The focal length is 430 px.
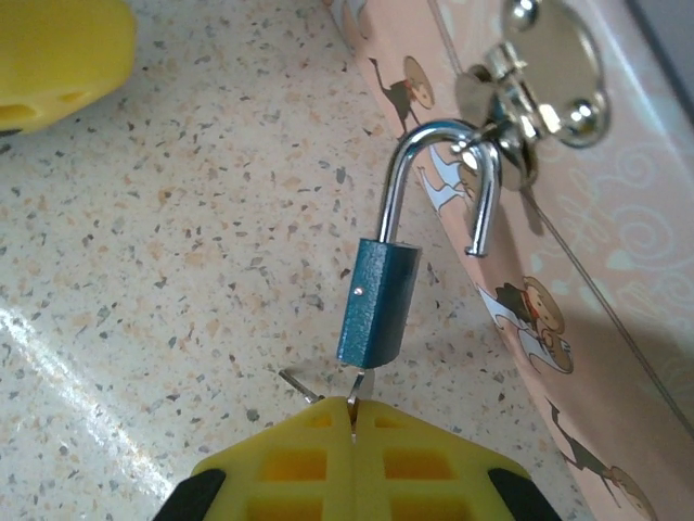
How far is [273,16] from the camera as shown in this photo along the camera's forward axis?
0.131 m

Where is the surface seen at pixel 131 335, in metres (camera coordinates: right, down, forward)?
(-0.061, 0.020, 0.119)

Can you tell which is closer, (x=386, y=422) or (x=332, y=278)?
(x=386, y=422)

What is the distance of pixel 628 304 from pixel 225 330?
9.8 centimetres

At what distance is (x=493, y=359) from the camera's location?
0.418ft

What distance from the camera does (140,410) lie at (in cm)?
11.8

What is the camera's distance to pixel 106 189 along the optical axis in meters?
0.122

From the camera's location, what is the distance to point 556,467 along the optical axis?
12.7 cm

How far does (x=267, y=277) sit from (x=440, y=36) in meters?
0.077

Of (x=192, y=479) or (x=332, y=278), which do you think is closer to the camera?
(x=192, y=479)

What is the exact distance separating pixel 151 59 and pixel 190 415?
0.105 meters

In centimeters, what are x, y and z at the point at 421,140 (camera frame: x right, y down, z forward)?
(1.3, -2.2, 7.6)

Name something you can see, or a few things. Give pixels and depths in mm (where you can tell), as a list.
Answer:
- pink tin [607,326]: 69 mm
- padlock [376,304]: 80 mm
- key [357,383]
- speckled table [163,239]: 122 mm

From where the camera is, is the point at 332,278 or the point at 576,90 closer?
the point at 576,90

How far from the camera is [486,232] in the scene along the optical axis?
2.86 inches

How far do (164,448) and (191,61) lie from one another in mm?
113

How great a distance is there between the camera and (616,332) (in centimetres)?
6.8

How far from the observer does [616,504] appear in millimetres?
107
